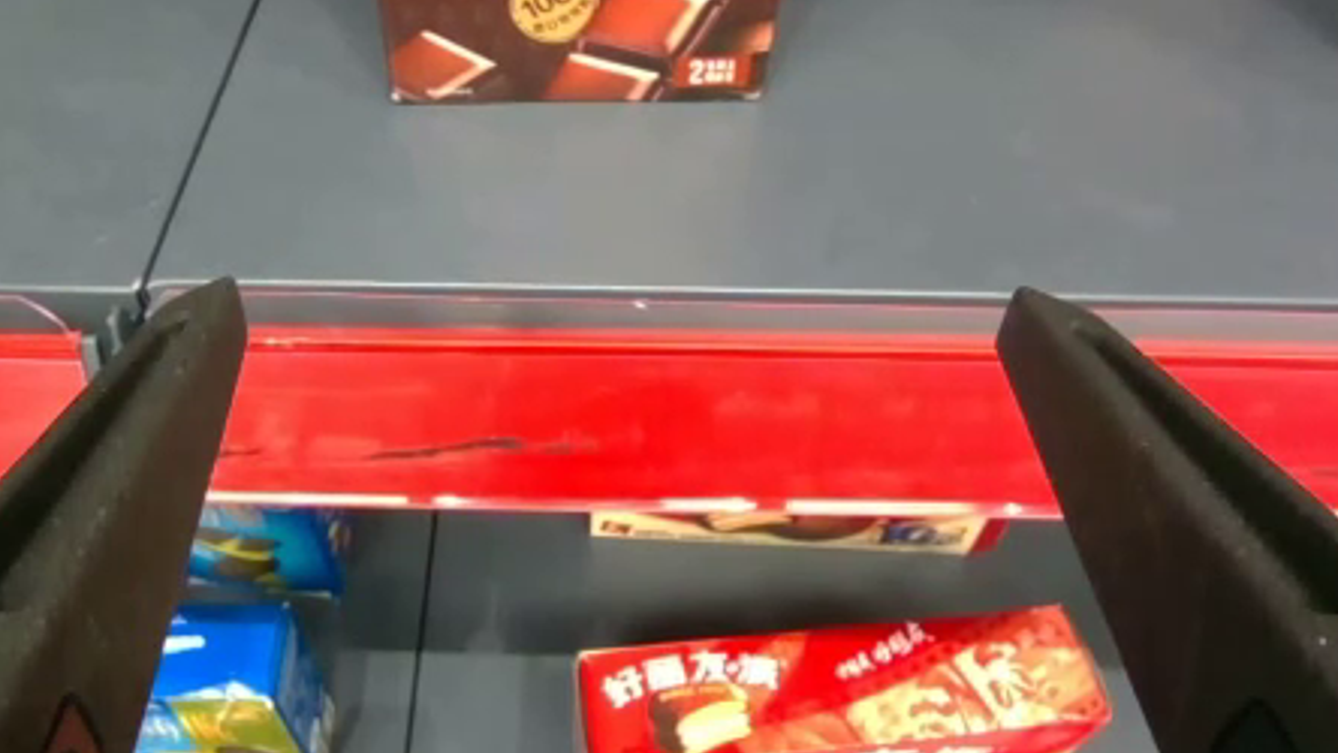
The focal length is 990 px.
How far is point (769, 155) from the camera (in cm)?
30.0
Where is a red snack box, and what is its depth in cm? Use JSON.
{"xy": [914, 712], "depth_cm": 46.4}
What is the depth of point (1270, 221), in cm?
28.1
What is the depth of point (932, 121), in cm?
31.0
